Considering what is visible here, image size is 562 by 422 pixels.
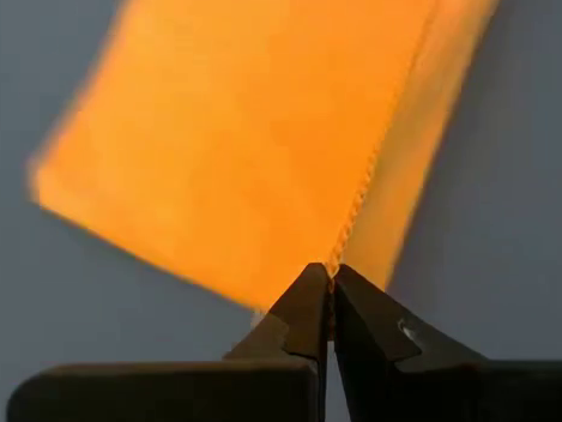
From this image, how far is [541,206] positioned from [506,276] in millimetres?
42

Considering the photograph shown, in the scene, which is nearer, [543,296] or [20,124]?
[543,296]

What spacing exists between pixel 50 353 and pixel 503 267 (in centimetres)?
24.5

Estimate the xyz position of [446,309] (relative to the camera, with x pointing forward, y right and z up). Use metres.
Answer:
(0.186, 0.081, -0.048)

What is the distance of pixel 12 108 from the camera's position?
0.269 meters

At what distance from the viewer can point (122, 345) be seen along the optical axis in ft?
0.691

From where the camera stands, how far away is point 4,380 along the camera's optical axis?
0.216 metres

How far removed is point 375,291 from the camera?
3.36 inches

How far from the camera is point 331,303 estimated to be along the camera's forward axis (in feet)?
0.294

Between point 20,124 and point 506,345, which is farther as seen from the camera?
point 20,124

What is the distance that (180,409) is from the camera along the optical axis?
3.6cm

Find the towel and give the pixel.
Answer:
[254,140]

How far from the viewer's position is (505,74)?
216 millimetres

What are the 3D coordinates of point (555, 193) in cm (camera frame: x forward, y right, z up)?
(19.4, 14.2, 0.9)

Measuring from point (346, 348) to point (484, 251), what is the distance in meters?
0.139

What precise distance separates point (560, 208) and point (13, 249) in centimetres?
31.0

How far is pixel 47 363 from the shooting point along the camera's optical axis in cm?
21.4
